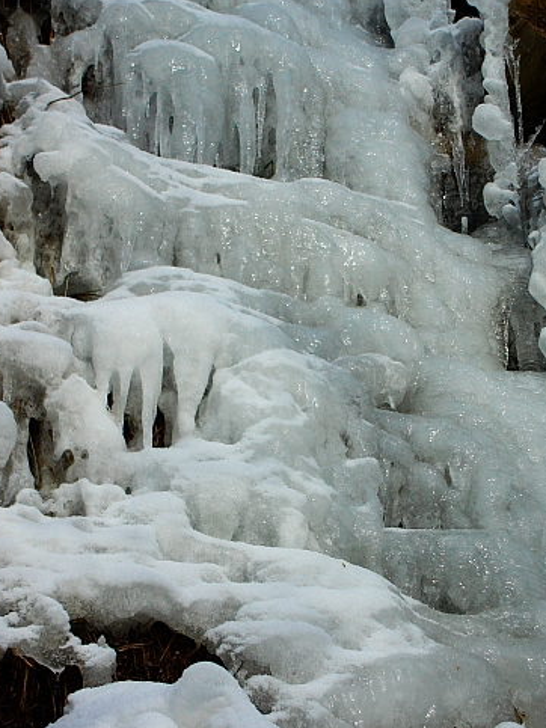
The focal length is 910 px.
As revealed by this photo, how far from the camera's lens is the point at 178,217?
3.54 metres

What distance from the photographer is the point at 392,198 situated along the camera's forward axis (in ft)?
14.7

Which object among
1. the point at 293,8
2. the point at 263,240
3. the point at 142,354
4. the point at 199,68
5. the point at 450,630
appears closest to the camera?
the point at 450,630

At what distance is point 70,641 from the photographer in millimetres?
1834

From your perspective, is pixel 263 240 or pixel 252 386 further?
pixel 263 240

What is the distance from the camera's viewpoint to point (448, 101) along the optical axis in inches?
202

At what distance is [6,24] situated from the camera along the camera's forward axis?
4105 millimetres

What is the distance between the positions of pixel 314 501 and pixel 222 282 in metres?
1.06

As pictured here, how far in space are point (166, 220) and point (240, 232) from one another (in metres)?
0.30

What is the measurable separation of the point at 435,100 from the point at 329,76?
0.70 metres

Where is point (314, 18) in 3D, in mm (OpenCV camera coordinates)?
(236, -1962, 5206)

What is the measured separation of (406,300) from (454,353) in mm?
306

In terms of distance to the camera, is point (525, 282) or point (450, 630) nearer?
point (450, 630)

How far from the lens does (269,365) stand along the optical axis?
2.91 metres

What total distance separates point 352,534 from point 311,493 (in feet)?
0.55

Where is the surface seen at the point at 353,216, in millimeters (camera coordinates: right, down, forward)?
(353, -647, 3989)

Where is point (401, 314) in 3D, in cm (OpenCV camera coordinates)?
(54, -21, 383)

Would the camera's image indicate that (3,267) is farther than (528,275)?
No

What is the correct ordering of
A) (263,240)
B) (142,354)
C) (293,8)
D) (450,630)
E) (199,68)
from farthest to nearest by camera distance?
(293,8) → (199,68) → (263,240) → (142,354) → (450,630)

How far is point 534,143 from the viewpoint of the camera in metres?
5.16

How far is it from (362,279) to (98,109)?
153 centimetres

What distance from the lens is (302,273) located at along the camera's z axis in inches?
144

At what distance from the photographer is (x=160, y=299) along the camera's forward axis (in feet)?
9.58
